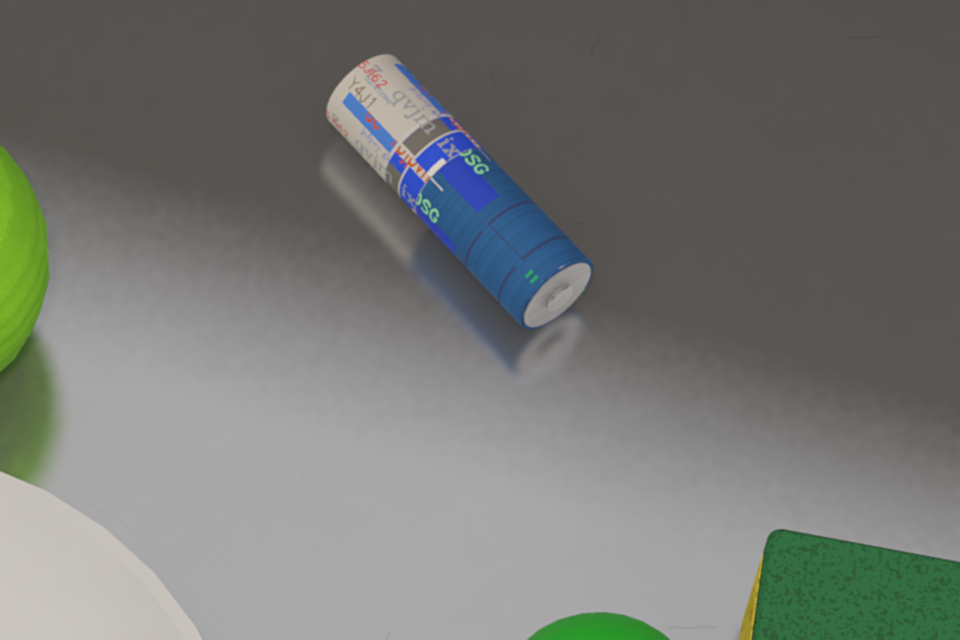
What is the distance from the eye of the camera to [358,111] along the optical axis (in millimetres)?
727

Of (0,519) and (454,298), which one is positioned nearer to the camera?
(0,519)

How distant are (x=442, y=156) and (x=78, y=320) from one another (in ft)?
0.288

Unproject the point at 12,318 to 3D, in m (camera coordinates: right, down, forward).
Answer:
(-0.096, 0.000, 0.668)

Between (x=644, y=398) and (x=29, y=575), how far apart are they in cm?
14.4

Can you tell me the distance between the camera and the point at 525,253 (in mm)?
706

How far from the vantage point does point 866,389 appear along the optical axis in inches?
28.24

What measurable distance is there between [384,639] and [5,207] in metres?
0.119

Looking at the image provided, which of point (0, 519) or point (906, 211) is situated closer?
point (0, 519)

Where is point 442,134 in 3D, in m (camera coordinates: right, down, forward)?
(-0.008, -0.041, 0.721)

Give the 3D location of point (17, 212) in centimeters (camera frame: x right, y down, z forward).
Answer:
(-9.5, -2.2, 66.7)

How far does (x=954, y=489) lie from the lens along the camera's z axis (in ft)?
2.313

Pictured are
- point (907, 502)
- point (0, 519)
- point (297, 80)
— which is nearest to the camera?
point (0, 519)

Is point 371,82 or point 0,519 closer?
point 0,519

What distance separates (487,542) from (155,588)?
8.4 centimetres

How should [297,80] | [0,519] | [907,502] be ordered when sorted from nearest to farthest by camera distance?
1. [0,519]
2. [907,502]
3. [297,80]

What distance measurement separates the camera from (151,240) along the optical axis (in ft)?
2.378

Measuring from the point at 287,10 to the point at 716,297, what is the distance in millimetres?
125

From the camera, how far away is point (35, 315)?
2.227ft

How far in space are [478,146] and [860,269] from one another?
0.091 meters

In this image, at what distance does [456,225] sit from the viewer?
0.714 meters

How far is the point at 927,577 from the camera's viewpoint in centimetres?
64.8

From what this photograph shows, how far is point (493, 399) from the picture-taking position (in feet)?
2.325
